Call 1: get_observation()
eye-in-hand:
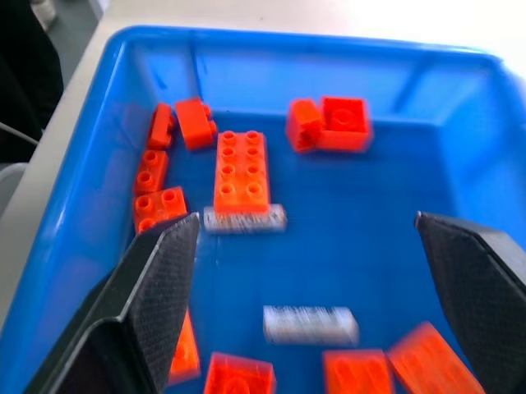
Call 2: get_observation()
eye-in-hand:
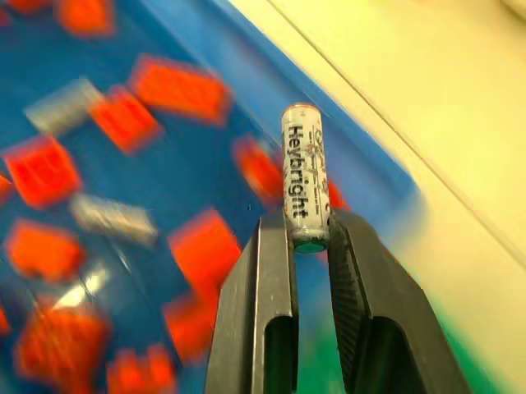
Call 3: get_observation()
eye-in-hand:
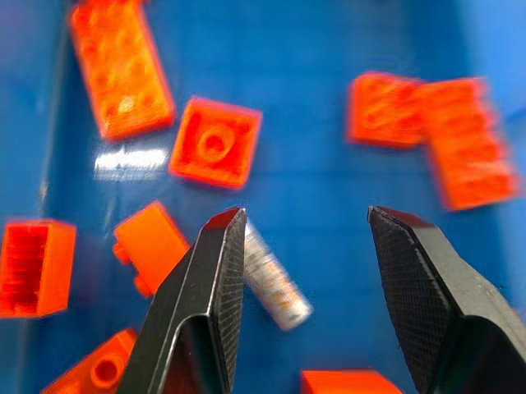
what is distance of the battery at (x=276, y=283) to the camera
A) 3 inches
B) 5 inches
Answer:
B
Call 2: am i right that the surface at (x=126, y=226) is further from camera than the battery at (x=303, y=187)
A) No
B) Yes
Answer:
B
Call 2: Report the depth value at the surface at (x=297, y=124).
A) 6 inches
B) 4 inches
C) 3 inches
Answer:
B
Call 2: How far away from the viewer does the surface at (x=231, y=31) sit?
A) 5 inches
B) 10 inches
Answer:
B
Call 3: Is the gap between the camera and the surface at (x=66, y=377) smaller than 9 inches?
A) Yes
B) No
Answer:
A
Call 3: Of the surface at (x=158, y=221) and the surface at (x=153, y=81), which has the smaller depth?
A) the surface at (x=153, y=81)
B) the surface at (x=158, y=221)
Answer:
B
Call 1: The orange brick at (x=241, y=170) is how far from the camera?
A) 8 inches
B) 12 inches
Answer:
A
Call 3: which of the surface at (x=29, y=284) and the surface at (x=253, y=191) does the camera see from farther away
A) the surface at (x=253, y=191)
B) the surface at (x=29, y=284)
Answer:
A
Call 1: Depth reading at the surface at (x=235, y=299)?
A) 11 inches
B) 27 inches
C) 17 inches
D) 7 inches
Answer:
D
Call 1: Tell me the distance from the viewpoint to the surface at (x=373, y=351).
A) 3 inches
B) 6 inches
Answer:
B
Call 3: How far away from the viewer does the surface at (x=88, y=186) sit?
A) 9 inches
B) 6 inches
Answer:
B
